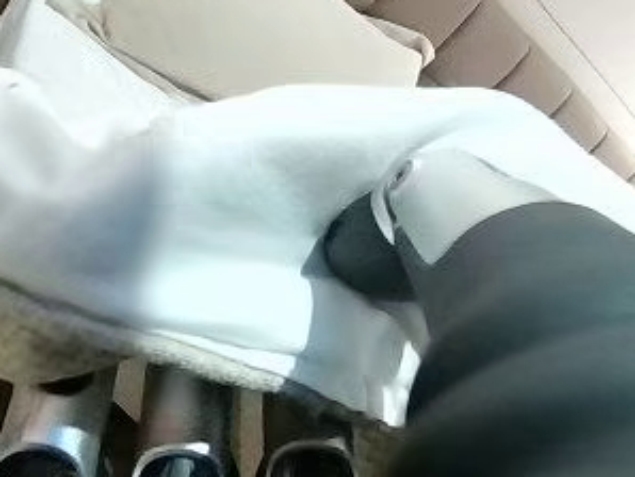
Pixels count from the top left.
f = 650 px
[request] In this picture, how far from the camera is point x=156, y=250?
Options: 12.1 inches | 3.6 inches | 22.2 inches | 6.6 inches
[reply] 3.6 inches
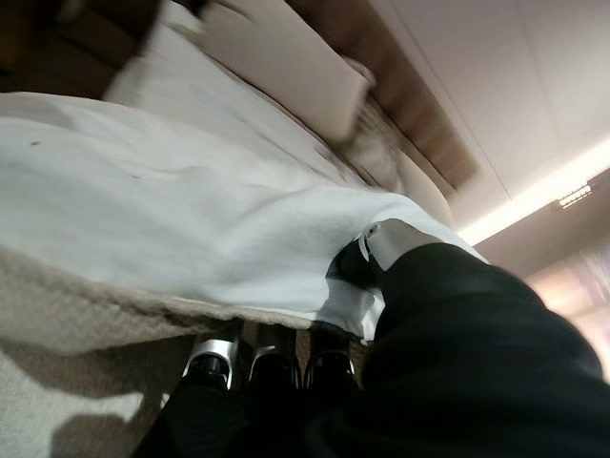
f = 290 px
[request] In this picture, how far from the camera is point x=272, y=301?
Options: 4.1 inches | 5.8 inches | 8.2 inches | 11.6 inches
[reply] 4.1 inches
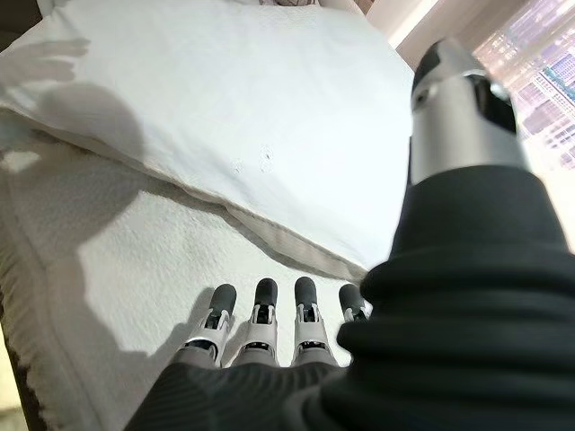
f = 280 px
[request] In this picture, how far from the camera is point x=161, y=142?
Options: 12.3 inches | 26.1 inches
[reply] 12.3 inches
